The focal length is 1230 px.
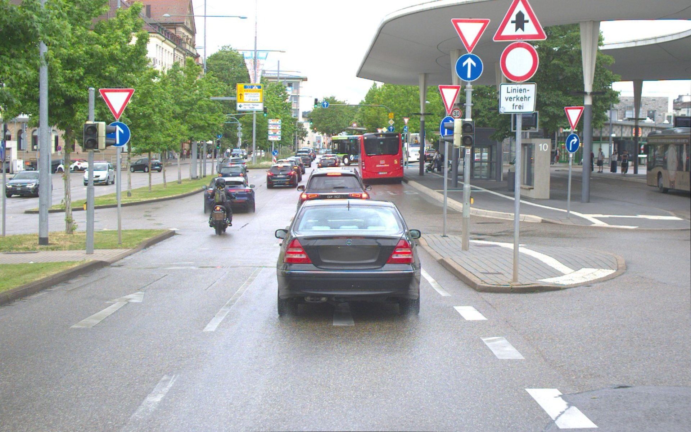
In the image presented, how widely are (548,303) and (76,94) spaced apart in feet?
57.6

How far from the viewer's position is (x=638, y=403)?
9.02 m

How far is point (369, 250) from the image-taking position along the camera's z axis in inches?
532

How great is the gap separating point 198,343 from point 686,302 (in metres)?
7.17

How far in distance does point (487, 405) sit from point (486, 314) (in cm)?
578

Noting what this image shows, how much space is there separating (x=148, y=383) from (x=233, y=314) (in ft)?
16.6

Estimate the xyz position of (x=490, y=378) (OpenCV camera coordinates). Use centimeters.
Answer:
(122, 137, 1022)

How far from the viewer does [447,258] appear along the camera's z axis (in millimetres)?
24838

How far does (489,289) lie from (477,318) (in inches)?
146

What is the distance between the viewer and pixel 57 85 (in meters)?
29.3

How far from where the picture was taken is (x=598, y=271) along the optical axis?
2106 cm

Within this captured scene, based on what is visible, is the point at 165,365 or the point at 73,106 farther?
the point at 73,106

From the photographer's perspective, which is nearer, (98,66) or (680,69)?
(98,66)

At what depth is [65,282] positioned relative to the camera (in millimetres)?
19518

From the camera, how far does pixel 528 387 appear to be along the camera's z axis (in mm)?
9679

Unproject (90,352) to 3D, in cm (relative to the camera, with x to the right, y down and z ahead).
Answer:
(-239, 132, 1163)

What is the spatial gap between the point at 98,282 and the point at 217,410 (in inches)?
441

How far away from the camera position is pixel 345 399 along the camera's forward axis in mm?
9218

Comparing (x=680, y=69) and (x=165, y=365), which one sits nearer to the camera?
(x=165, y=365)

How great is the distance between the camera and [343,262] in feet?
44.2

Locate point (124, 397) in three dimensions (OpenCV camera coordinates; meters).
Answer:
(-1.65, 1.39, 9.30)

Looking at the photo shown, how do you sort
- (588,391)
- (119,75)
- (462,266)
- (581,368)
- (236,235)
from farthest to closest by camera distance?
(236,235) > (119,75) > (462,266) > (581,368) > (588,391)

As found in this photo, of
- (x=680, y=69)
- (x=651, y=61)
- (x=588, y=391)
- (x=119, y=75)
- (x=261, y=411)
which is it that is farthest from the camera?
(x=680, y=69)
